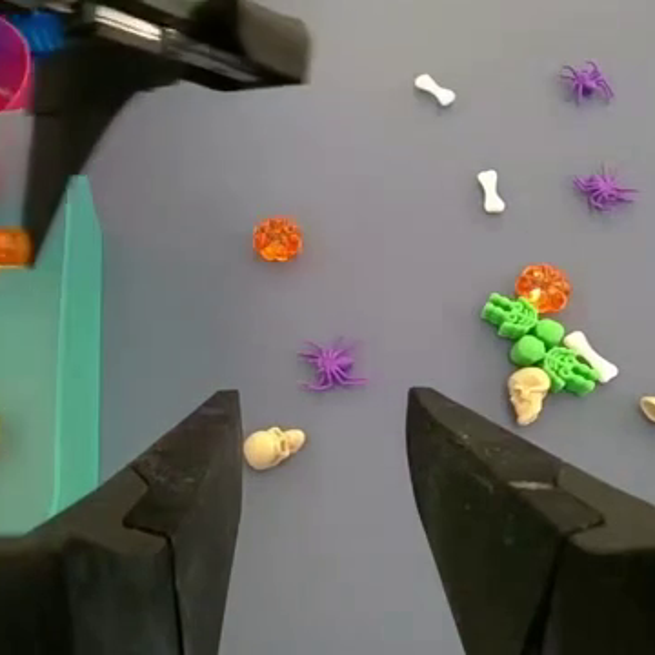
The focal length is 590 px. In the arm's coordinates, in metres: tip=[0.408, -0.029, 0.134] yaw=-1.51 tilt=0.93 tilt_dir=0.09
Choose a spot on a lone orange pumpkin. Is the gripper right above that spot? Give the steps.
Lone orange pumpkin: at (277, 237)
Going straight down, the gripper lands at: (304, 569)
Gap right in the picture ≈ -0.009 m
Gap up in the picture ≈ 0.150 m
Picture right, in the arm's axes = (cos(yaw), sin(yaw)) = (cos(-1.51), sin(-1.51)) = (0.061, -0.998)
Picture up, in the arm's axes = (-sin(yaw), cos(yaw)) = (0.998, 0.061)
Move = gap right * picture right + gap up * picture up = -0.009 * (0.061, -0.998) + 0.150 * (0.998, 0.061) = (0.149, 0.018) m
Target = tip + move = (0.408, -0.029) + (0.149, 0.018) = (0.557, -0.011) m
Distance to move = sqrt(0.149^2 + 0.018^2) = 0.150 m
Lined up (within 0.02 m)? 0.150 >= 0.02, so no
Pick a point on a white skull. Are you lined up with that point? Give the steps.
White skull: at (526, 393)
Going straight down, the gripper lands at: (304, 569)
Gap right in the picture ≈ 0.092 m
Gap up in the picture ≈ 0.064 m
Picture right, in the arm's axes = (cos(yaw), sin(yaw)) = (cos(-1.51), sin(-1.51)) = (0.061, -0.998)
Picture up, in the arm's axes = (-sin(yaw), cos(yaw)) = (0.998, 0.061)
Move = gap right * picture right + gap up * picture up = 0.092 * (0.061, -0.998) + 0.064 * (0.998, 0.061) = (0.069, -0.088) m
Target = tip + move = (0.408, -0.029) + (0.069, -0.088) = (0.477, -0.117) m
Distance to move = sqrt(0.069^2 + (-0.088)^2) = 0.112 m
Lined up (within 0.02 m)? 0.112 >= 0.02, so no
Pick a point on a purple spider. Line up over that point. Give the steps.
Purple spider: at (326, 364)
Going straight down, the gripper lands at: (304, 569)
Gap right in the picture ≈ 0.012 m
Gap up in the picture ≈ 0.081 m
Picture right, in the arm's axes = (cos(yaw), sin(yaw)) = (cos(-1.51), sin(-1.51)) = (0.061, -0.998)
Picture up, in the arm's axes = (-sin(yaw), cos(yaw)) = (0.998, 0.061)
Move = gap right * picture right + gap up * picture up = 0.012 * (0.061, -0.998) + 0.081 * (0.998, 0.061) = (0.082, -0.007) m
Target = tip + move = (0.408, -0.029) + (0.082, -0.007) = (0.490, -0.036) m
Distance to move = sqrt(0.082^2 + (-0.007)^2) = 0.082 m
Lined up before the move (within 0.02 m)? 0.082 >= 0.02, so no
